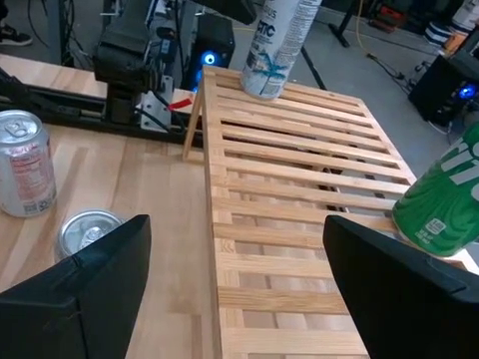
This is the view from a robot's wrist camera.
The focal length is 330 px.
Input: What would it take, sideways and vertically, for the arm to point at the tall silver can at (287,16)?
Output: Right 6.5 centimeters; up 9.4 centimeters.
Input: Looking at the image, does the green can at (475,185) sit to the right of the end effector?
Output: Yes.
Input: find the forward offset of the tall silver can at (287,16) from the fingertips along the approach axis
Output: ~28.5 centimeters.
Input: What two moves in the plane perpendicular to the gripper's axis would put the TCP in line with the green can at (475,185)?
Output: Right 18.1 centimeters; down 3.4 centimeters.
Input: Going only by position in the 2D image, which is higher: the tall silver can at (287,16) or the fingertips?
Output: The tall silver can at (287,16).
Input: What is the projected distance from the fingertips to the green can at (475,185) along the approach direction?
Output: ~12.4 centimeters.
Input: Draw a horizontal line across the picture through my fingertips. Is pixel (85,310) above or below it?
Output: Below.
